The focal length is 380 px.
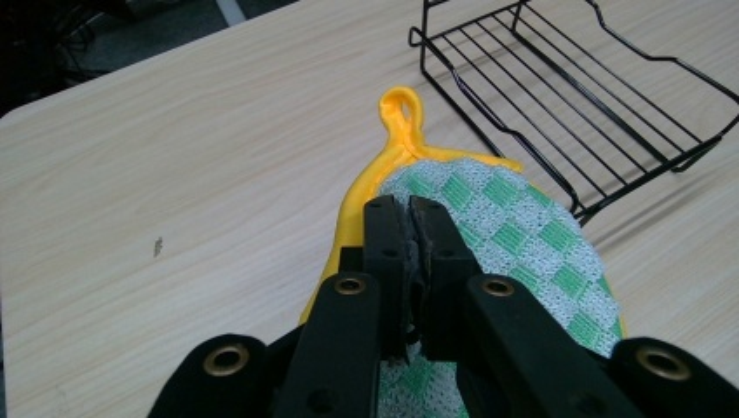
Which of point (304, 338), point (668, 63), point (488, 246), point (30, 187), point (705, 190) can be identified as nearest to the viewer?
point (304, 338)

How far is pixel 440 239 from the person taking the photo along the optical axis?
0.292ft

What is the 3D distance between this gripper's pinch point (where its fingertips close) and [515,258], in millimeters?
47

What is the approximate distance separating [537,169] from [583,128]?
6.1 cm

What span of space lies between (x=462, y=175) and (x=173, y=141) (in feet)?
0.910

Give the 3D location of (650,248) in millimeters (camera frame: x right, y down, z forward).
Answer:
(195, 27, 260)

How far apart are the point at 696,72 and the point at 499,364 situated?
1.155 feet

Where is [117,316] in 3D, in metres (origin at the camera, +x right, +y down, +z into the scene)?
(-0.174, 0.074, 0.259)

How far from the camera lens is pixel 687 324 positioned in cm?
23.6

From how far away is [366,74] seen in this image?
0.357m

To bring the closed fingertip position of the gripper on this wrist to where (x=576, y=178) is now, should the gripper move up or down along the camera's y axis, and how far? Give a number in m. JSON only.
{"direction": "up", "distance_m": 0.031}

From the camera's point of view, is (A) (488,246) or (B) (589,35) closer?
(A) (488,246)

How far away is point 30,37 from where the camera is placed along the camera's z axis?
1.259 m

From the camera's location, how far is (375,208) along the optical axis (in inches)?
4.41

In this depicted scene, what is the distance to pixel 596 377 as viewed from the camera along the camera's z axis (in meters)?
0.052

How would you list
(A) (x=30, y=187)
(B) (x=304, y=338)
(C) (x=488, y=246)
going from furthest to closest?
(A) (x=30, y=187), (C) (x=488, y=246), (B) (x=304, y=338)

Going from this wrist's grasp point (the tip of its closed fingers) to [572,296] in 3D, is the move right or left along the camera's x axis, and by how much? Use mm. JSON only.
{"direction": "right", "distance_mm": 58}

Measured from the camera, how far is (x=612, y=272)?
253 mm

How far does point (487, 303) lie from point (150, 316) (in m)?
0.262

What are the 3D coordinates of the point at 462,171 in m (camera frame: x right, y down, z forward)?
(0.039, -0.016, 0.158)

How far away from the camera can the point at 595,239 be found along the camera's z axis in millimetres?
266

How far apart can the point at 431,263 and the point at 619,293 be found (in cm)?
22.9

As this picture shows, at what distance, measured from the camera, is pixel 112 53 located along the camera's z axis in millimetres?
1358

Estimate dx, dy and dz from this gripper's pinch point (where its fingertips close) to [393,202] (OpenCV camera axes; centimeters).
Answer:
(-0.2, -0.9, 0.4)

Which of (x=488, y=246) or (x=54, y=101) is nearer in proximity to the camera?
(x=488, y=246)

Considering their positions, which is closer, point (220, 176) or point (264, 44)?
point (220, 176)

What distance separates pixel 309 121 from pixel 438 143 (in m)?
0.114
